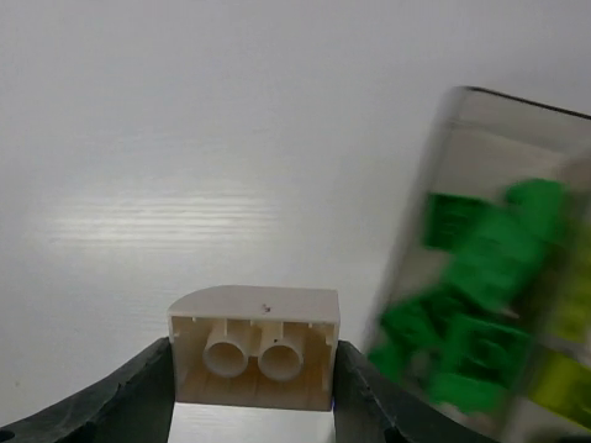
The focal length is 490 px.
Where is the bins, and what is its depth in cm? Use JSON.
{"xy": [423, 185], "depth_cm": 28.7}
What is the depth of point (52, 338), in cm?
33.7
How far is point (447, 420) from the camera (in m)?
0.082
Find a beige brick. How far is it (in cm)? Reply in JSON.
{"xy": [253, 328], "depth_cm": 13.7}
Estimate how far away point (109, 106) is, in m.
0.313
